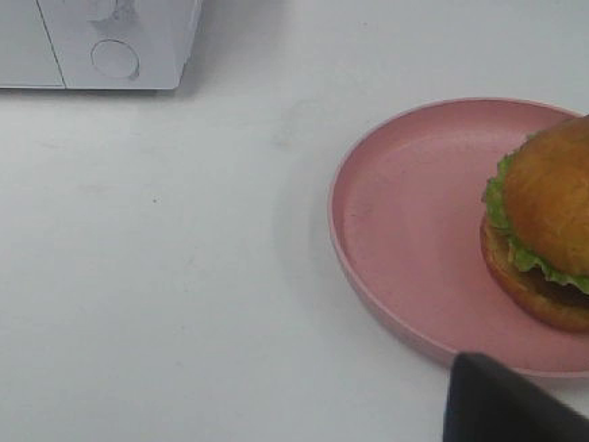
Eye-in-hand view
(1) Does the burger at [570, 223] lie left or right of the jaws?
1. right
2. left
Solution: 1. right
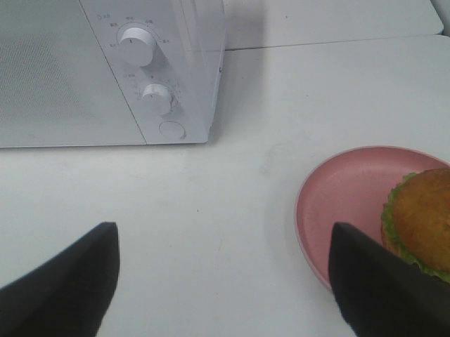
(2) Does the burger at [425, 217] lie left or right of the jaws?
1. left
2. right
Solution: 2. right
